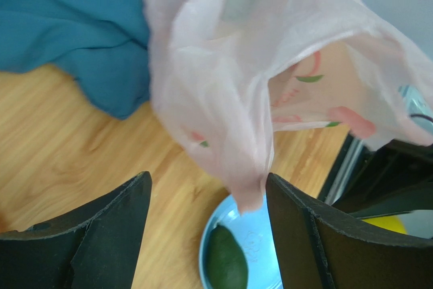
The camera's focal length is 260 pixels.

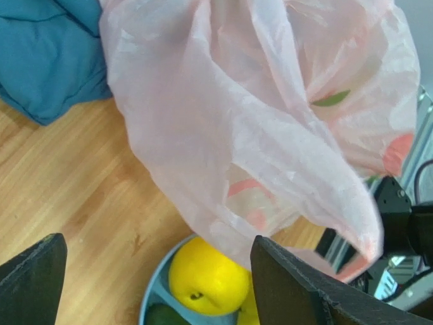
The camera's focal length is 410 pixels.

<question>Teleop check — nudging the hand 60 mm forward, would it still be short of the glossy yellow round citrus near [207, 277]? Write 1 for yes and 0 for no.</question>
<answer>1</answer>
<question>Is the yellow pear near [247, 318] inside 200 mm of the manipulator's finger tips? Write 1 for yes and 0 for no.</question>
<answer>0</answer>
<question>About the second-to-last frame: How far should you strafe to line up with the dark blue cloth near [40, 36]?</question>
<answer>left: 195 mm</answer>
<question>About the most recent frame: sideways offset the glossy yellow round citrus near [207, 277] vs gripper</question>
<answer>right: 44 mm</answer>
